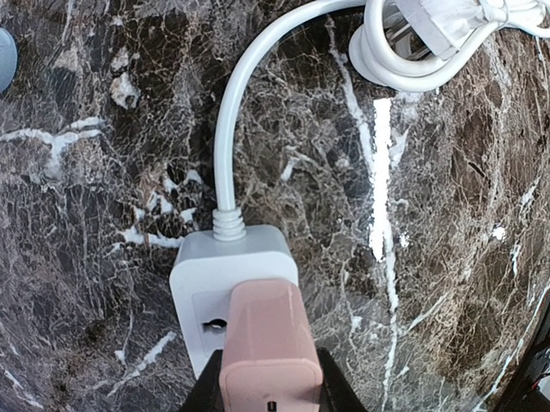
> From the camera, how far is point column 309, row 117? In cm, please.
12.5
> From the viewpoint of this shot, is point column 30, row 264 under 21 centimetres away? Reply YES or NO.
YES
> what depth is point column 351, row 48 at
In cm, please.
11.4
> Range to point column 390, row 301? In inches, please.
6.1
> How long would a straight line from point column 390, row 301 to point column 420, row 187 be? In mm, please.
67
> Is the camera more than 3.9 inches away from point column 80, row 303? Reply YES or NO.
YES
